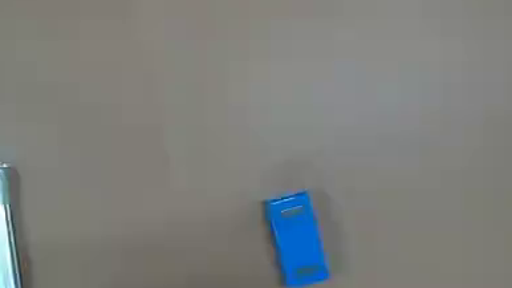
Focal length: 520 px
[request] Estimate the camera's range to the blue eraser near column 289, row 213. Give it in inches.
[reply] 24.1 inches.
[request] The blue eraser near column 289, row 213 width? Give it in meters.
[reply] 0.052 meters.
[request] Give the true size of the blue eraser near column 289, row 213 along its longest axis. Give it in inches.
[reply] 4.3 inches.
